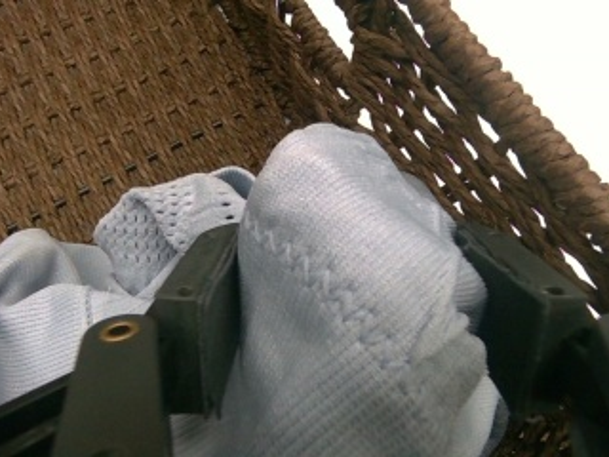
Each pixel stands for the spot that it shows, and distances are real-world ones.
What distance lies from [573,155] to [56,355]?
148mm

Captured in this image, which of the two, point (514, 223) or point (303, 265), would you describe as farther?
point (514, 223)

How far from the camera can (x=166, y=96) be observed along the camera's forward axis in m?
0.218

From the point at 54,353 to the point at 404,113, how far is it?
0.132 metres

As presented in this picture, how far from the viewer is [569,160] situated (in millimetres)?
94

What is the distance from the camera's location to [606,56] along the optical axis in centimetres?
25.1

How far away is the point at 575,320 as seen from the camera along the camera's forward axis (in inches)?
2.70

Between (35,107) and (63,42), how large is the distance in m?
0.041

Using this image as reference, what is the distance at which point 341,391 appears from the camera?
0.216ft

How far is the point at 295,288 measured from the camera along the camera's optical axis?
73 millimetres

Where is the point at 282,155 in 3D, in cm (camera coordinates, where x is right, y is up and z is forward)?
(-0.4, 1.4, 8.0)

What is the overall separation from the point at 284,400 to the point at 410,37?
0.103 meters

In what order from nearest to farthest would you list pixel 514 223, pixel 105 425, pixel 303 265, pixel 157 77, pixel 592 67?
pixel 105 425, pixel 303 265, pixel 514 223, pixel 157 77, pixel 592 67

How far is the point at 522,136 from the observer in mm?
98

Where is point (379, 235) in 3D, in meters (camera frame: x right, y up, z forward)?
(0.013, -0.001, 0.070)

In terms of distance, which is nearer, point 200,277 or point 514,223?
point 200,277

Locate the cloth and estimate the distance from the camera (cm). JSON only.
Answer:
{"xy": [349, 315], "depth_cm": 6.7}

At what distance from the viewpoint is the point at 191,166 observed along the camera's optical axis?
0.681 ft
